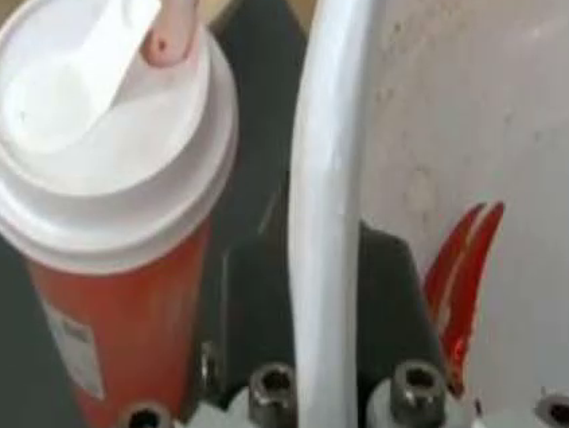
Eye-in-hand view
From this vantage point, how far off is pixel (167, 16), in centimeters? Approximately 20.4 centimeters.
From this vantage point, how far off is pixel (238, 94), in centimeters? Approximately 47.7 centimeters.
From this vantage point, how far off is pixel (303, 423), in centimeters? Approximately 9.5 centimeters.
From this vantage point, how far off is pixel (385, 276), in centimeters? Approximately 12.6 centimeters.
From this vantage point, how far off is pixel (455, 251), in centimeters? Approximately 17.6 centimeters.
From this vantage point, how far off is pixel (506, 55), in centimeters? Approximately 17.7 centimeters.
